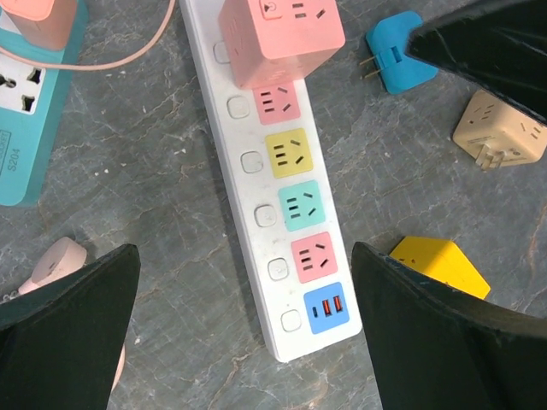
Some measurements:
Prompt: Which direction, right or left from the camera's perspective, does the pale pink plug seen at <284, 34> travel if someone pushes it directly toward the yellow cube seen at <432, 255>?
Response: right

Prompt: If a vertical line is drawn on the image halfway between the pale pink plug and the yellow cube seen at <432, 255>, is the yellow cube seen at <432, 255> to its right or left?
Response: right

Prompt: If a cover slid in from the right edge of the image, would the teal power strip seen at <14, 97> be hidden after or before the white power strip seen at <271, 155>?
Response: after

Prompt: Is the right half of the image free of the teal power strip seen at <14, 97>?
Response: yes

